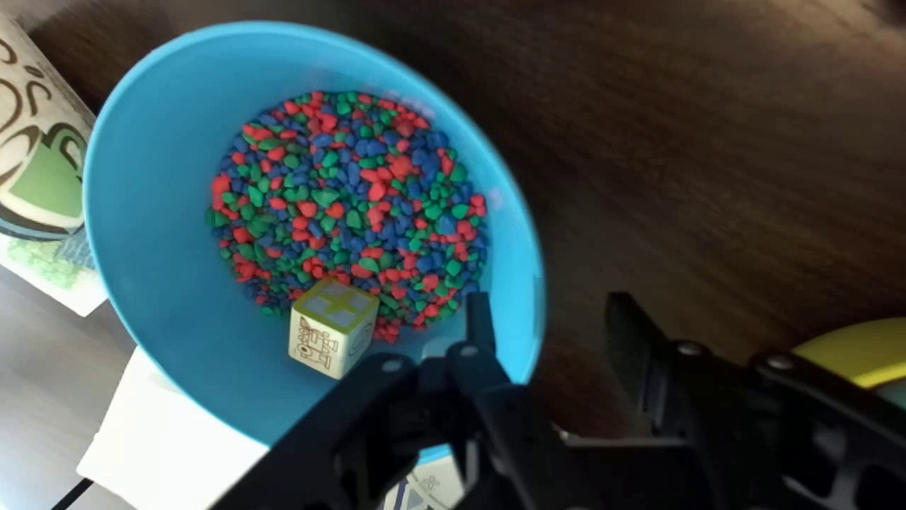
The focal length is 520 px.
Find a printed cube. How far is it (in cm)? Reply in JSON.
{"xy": [331, 327], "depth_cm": 22.0}
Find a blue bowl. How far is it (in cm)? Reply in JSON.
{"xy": [156, 177], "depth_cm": 21.0}
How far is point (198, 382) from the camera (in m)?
0.23
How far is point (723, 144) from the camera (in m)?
0.20
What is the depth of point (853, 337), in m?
0.19
